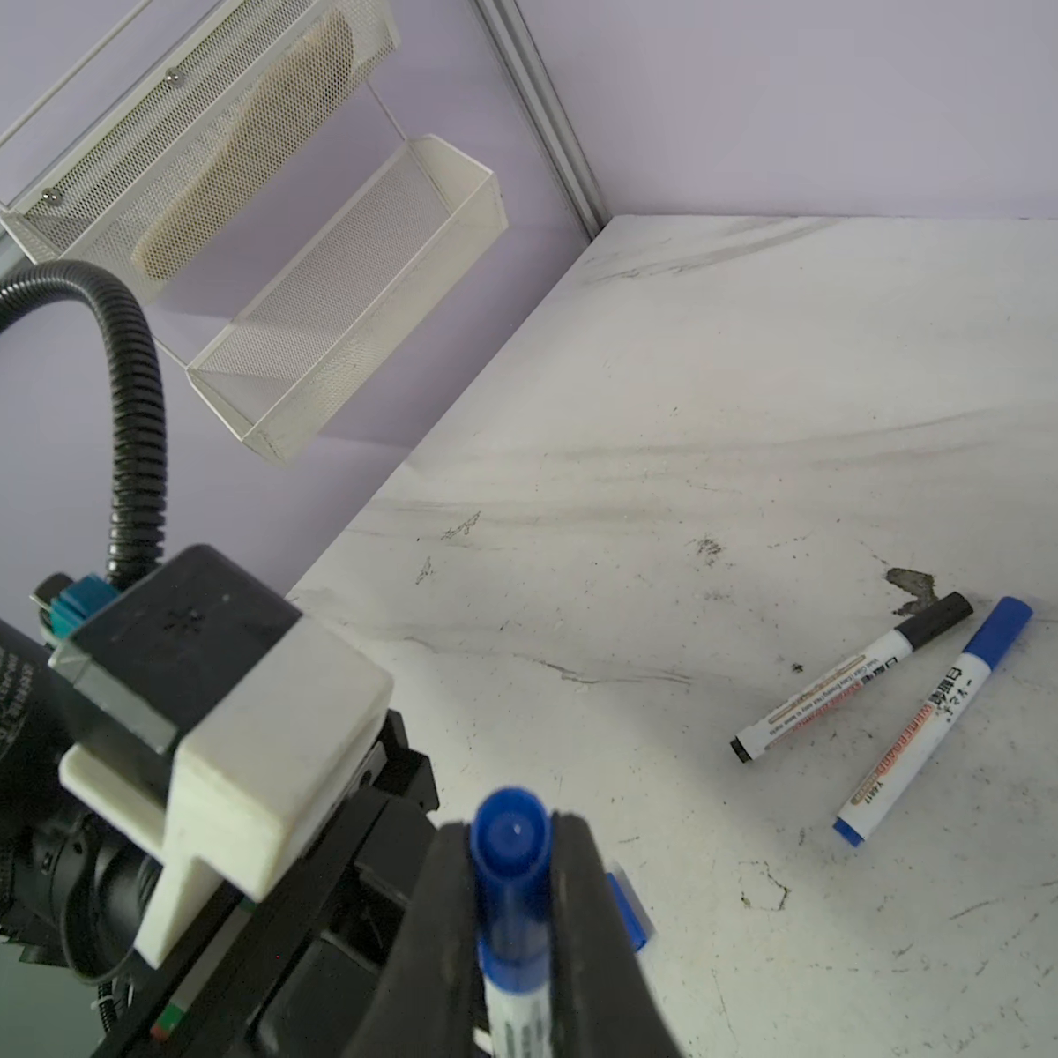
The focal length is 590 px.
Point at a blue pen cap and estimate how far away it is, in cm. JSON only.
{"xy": [512, 821], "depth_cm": 8.7}
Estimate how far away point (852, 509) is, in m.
0.37
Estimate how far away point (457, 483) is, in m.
0.63
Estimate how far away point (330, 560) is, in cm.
69.1
